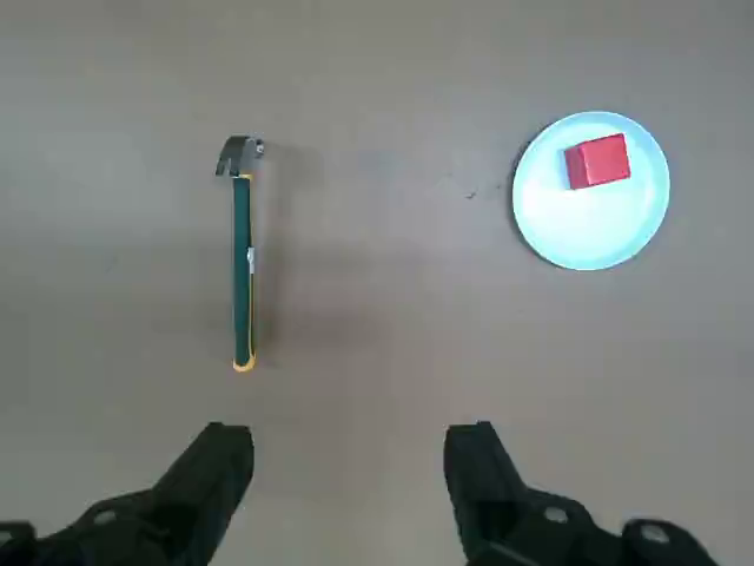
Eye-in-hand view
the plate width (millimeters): 186
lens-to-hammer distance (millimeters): 519
